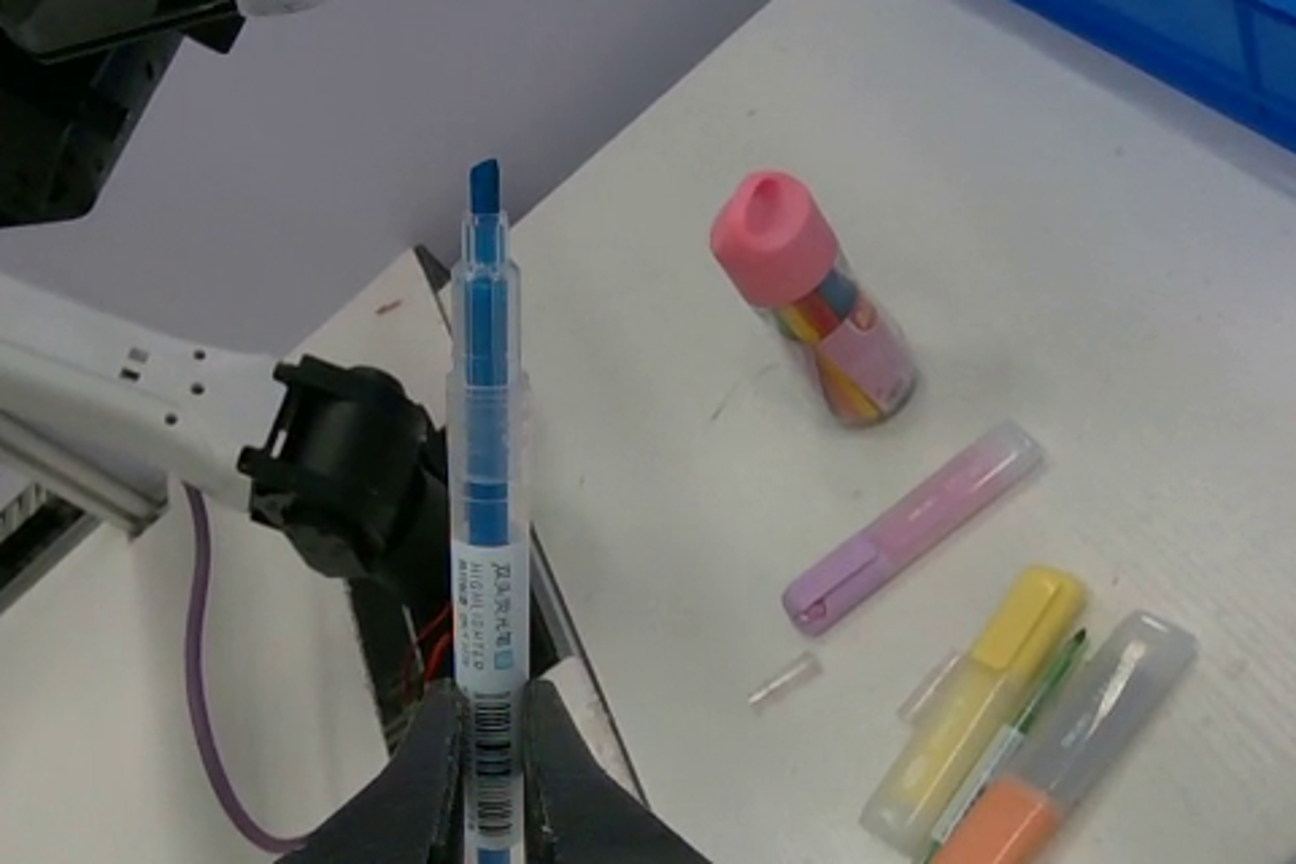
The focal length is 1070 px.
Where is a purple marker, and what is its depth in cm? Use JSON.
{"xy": [965, 487], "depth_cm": 42.3}
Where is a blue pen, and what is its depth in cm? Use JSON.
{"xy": [484, 387], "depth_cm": 12.2}
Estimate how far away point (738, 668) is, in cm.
46.1
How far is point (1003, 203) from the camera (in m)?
0.487
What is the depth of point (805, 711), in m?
0.433
